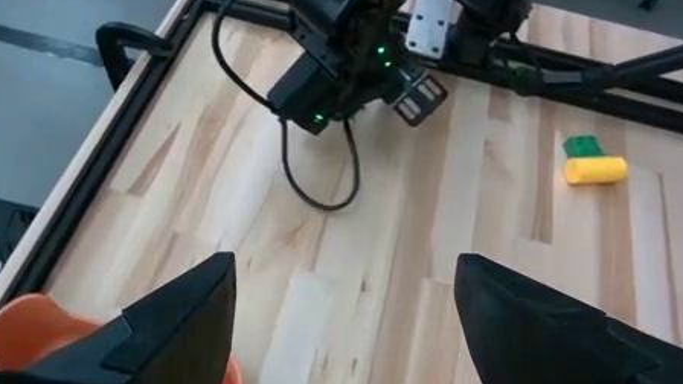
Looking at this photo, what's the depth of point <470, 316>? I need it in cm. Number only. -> 10.1
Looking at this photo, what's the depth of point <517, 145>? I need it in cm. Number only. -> 62.3
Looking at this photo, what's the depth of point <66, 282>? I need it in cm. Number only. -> 46.3
